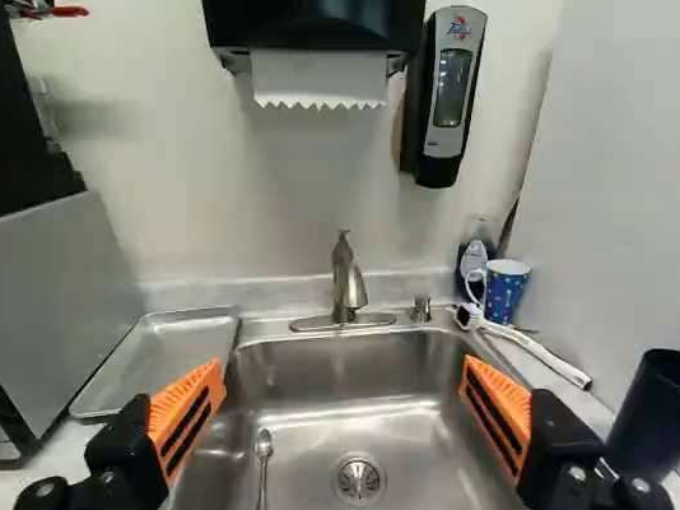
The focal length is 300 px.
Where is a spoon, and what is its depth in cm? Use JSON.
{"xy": [261, 446], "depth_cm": 66.0}
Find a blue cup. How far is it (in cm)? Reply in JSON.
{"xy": [506, 292], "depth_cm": 67.4}
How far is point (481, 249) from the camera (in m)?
0.720
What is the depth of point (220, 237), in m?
0.723
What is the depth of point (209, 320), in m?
0.756
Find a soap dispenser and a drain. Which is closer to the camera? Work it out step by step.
Soap dispenser: at (448, 91), depth ≈ 55.4 cm
Drain: at (359, 482), depth ≈ 61.9 cm
Compare the depths: 55.4 < 61.9
Closer: soap dispenser
